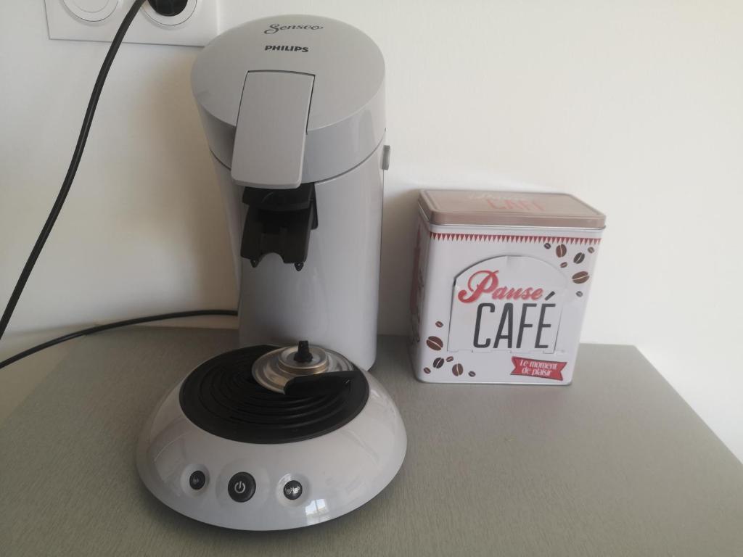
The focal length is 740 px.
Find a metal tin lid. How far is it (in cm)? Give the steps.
Pixel: (508, 209)
Endpoints: (421, 204), (605, 216)
Size in pixels = √((605 - 421)² + (216 - 204)²) = 184 px
True size ≈ 16.6 cm
Distance from the camera = focal length · true size / size in pixels = 740 · 16.6 / 184 = 66.8 cm
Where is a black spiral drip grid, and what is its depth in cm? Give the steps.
Pixel: (259, 405)
Endpoints: (181, 392), (358, 414)
Size in pixels = √((358 - 181)² + (414 - 392)²) = 178 px
True size ≈ 13.6 cm
Distance from the camera = focal length · true size / size in pixels = 740 · 13.6 / 178 = 56.5 cm
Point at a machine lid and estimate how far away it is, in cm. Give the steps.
Pixel: (291, 98)
Endpoints: (199, 103), (383, 96)
Size in pixels = √((383 - 199)² + (103 - 96)²) = 184 px
True size ≈ 13.2 cm
Distance from the camera = focal length · true size / size in pixels = 740 · 13.2 / 184 = 53.1 cm
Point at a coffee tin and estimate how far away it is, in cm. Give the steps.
Pixel: (501, 285)
Endpoints: (458, 381), (543, 193)
Size in pixels = √((543 - 458)² + (381 - 193)²) = 206 px
True size ≈ 18.9 cm
Distance from the camera = focal length · true size / size in pixels = 740 · 18.9 / 206 = 67.9 cm
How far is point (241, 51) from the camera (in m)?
0.54
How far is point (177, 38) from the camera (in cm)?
67.9
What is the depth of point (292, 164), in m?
0.49
